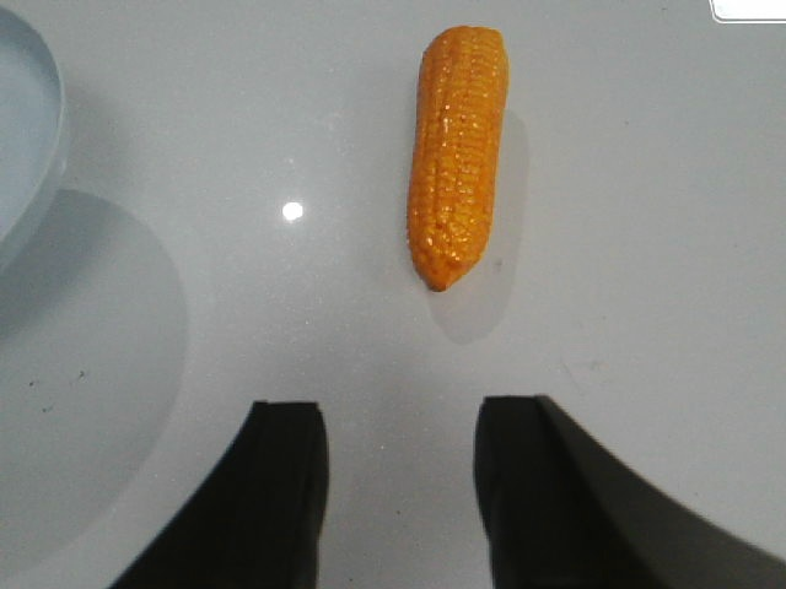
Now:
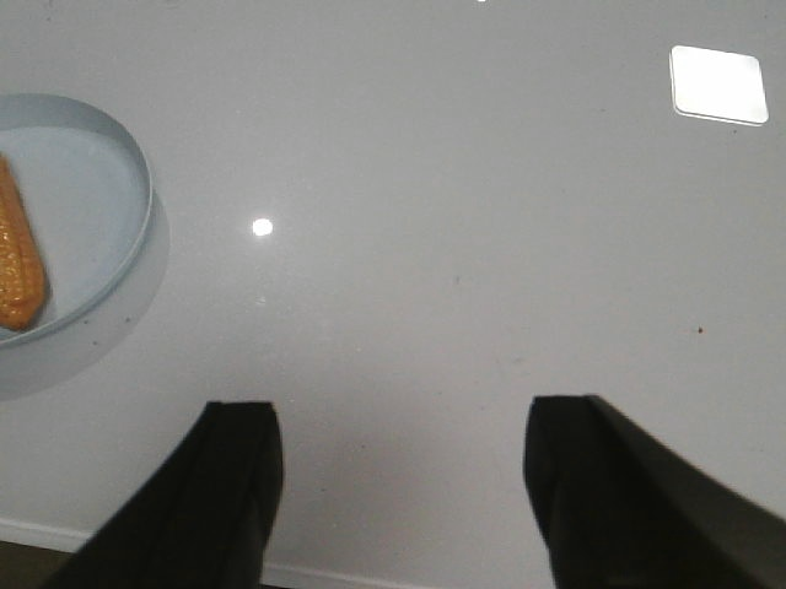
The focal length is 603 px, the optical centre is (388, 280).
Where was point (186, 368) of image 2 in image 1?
[160, 429]
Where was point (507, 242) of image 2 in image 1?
[559, 202]
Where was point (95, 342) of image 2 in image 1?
[44, 409]
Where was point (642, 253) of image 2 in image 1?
[747, 190]
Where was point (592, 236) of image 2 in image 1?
[674, 177]
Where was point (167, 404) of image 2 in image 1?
[140, 480]
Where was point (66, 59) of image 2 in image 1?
out of view
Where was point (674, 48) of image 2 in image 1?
out of view
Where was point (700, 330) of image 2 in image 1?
out of view
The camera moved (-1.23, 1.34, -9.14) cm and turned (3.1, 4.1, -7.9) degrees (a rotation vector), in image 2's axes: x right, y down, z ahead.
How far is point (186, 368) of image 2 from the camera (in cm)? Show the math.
Match in image 1: (160, 429)
Lens distortion: small
Without the rotation = (160, 429) rotated by (-3.1, -4.1, 7.9) degrees = (84, 432)
Parallax in x = 84 - 186 = -102 px
Pixels from centre = 84 - 388 = -304 px
Depth = (focal length · move right - pixels from centre · move ahead) / parallax = (603 · (-1.23) - (-304) · (-9.14)) / (-102) = (-741.69 - 2778.56) / (-102) = -3520.25 / (-102) = 34.5 cm
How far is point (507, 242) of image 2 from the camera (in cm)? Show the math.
Match in image 1: (559, 202)
Lens distortion: small
Without the rotation = (559, 202) rotated by (-3.1, -4.1, 7.9) degrees = (519, 257)
Parallax in y = 257 - 242 = 15 px
Pixels from centre = 257 - 280 = -23 px
Depth = (focal length · move down - pixels from centre · move ahead) / parallax = (603 · 1.34 - (-23) · (-9.14)) / 15 = (808.02 - 210.22) / 15 = 597.8 / 15 = 39.9 cm
